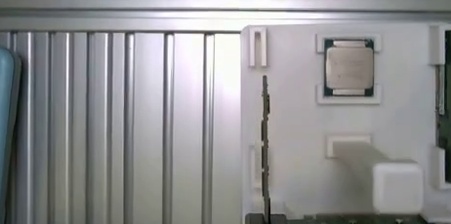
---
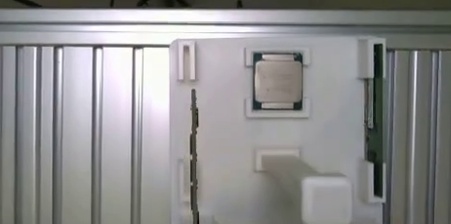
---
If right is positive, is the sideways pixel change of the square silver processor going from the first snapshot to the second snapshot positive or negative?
negative

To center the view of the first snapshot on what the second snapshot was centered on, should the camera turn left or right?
right

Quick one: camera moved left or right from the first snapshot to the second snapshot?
right

